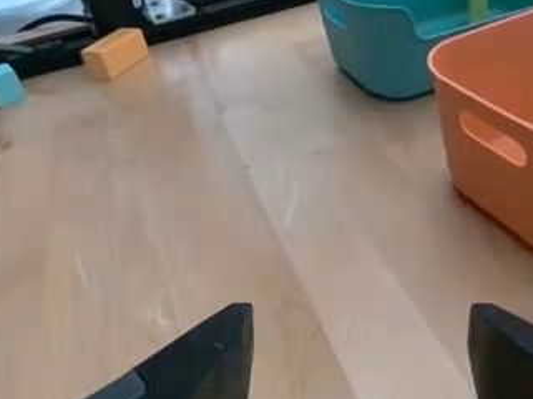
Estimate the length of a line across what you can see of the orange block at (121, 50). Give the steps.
Real size ≈ 6.8 cm
Edges: (86, 70), (143, 38)
Apparent size = √((143 - 86)² + (70 - 38)²) = 65 px
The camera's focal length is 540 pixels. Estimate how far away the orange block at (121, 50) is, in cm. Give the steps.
Distance = focal length × real size / apparent size = 540 × 6.8 / 65 = 56.5 cm
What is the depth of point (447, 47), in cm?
30.6
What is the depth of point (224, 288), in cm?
29.5
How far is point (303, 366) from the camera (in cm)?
24.9
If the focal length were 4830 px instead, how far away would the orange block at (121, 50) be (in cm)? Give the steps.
Distance = focal length × real size / apparent size = 4830 × 6.8 / 65 = 505.3 cm
